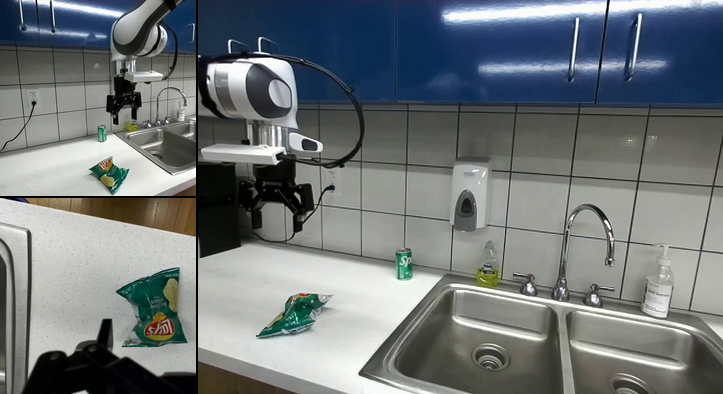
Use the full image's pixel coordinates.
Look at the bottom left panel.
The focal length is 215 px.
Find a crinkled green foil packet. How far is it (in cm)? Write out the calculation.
Pixel: (156, 308)
Edge pixels: (147, 276), (155, 347)
Size in pixels = √((155 − 147)² + (347 − 276)²) = 71 px
Physical size ≈ 13.3 cm
Depth = focal length × physical size ÷ size in pixels = 215 × 13.3 ÷ 71 = 40.3 cm
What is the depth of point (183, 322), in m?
0.45
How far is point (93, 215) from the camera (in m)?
1.17
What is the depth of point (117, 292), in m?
0.39
